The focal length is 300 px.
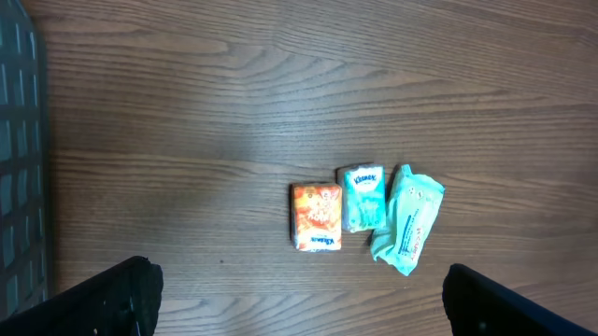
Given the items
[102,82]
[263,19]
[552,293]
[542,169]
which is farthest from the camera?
[552,293]

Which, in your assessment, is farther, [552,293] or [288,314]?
[552,293]

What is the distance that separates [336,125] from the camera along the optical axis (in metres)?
0.354

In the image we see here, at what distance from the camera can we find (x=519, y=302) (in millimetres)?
68

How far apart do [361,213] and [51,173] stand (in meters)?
0.315

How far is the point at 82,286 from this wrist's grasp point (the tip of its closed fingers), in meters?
0.056

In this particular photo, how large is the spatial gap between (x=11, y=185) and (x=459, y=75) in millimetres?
460

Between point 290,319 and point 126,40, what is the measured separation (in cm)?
35.7

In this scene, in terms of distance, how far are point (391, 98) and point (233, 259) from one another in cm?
26.7

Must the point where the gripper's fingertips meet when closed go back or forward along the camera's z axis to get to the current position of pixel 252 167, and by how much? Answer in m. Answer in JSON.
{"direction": "forward", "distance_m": 0.240}

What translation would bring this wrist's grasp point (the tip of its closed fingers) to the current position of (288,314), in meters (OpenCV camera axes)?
(-0.015, 0.146, 0.279)

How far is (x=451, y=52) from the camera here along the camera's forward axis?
0.379m

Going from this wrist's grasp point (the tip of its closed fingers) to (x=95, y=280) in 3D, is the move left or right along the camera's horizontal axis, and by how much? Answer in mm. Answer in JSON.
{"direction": "left", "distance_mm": 49}

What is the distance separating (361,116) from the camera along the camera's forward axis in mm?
360

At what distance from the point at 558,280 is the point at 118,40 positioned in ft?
2.288

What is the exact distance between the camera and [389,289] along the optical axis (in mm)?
407

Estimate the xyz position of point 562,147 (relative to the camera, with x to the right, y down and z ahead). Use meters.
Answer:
(0.391, -0.033, 0.450)

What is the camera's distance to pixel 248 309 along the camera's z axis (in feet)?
1.180

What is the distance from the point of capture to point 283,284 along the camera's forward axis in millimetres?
366

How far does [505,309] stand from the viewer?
69 millimetres

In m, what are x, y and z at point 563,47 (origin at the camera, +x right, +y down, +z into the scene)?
(0.371, -0.172, 0.424)

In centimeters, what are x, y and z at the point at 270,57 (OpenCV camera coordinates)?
(-3.3, -11.9, 32.3)

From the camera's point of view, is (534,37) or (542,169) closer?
(534,37)

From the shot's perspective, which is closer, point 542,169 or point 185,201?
point 185,201

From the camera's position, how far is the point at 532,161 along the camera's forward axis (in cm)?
43.9

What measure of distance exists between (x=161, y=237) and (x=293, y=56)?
9.50 inches

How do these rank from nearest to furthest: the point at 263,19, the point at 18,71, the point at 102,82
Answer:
the point at 18,71, the point at 102,82, the point at 263,19
